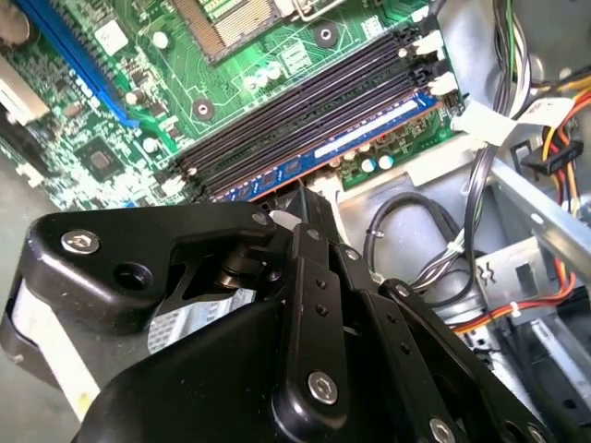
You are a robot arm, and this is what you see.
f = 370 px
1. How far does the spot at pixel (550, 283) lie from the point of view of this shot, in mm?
204
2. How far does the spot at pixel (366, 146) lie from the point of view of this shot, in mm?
195
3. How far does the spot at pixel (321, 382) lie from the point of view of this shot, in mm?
64
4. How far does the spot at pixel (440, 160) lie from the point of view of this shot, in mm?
217
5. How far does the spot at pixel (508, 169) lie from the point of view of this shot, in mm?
179
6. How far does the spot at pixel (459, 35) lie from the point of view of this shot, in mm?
186
